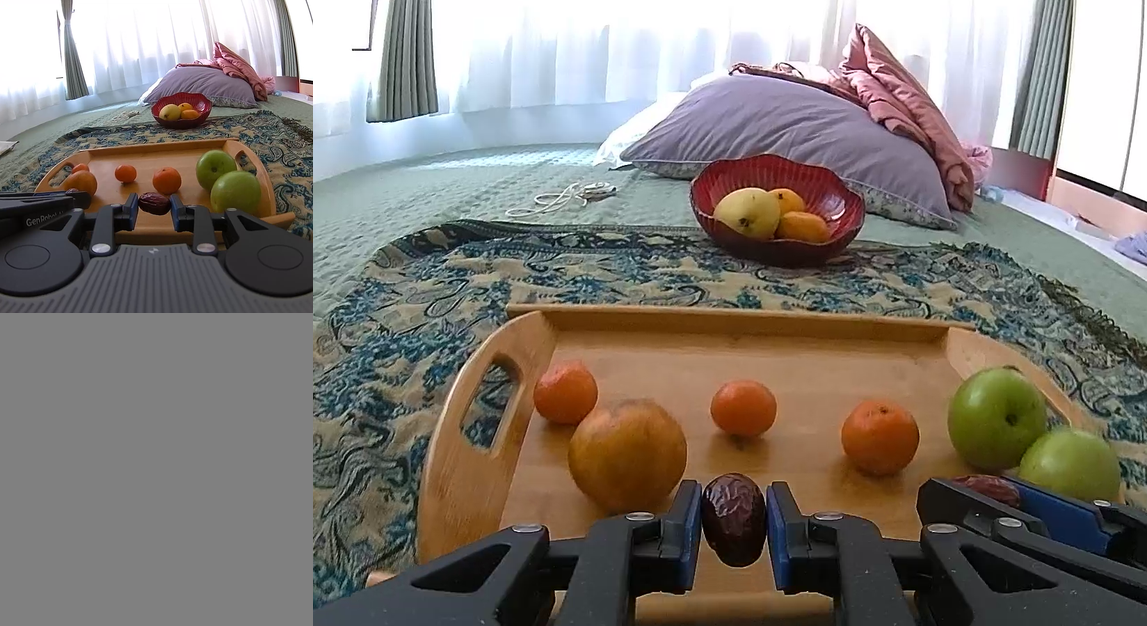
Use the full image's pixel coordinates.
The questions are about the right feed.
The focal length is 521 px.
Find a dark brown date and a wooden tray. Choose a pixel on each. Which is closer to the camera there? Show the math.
Dark brown date: at (734, 517), depth ~ 13.7 cm
Wooden tray: at (741, 347), depth ~ 36.9 cm
Depths: 13.7 < 36.9
Closer to the camera: dark brown date
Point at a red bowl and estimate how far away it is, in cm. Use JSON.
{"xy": [838, 207], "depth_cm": 64.2}
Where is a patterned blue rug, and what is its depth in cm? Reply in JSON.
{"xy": [323, 381], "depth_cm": 28.9}
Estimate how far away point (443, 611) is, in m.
0.060
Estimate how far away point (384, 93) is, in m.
1.160
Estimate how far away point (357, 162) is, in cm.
126.7
